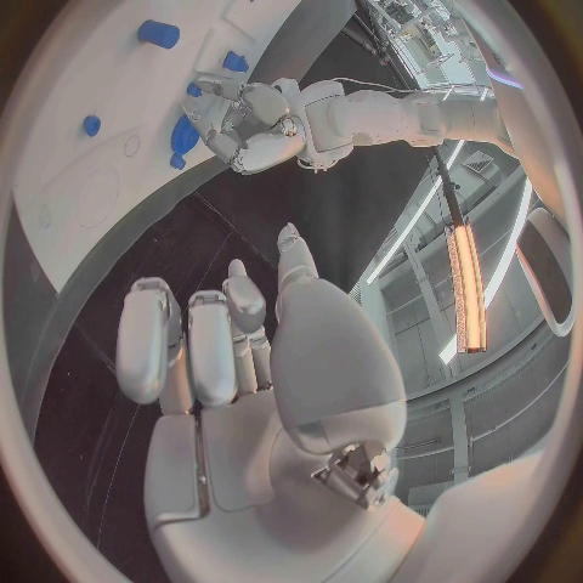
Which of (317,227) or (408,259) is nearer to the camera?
(317,227)

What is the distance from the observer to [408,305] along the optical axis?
2.19 meters

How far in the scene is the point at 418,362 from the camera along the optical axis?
69.40 inches

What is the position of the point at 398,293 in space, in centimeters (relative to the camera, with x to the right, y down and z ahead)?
(195.8, 2.8, 242.8)

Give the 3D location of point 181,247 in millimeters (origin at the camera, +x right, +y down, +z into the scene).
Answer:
(-579, -198, 802)

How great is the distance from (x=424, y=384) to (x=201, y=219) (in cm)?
282.5

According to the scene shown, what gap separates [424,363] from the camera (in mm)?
1678

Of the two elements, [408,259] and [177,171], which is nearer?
[177,171]

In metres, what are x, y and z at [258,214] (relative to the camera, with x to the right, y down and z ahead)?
(-0.177, -0.405, 1.028)

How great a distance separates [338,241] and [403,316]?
196.6 cm

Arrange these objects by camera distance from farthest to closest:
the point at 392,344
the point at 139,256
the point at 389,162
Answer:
the point at 392,344 → the point at 389,162 → the point at 139,256

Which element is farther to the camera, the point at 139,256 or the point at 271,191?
the point at 271,191

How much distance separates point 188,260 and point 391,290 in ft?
9.83

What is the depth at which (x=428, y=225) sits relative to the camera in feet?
7.76

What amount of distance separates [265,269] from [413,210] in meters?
3.25

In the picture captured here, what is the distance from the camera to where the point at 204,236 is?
929 millimetres

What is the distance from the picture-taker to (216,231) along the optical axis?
1005mm

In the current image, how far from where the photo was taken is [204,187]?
905 millimetres

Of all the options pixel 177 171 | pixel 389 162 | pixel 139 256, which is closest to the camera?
pixel 177 171

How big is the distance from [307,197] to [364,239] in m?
0.50

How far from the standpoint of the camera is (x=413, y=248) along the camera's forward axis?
2016mm

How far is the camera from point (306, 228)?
1.07m

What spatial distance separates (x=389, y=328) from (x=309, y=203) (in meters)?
2.15
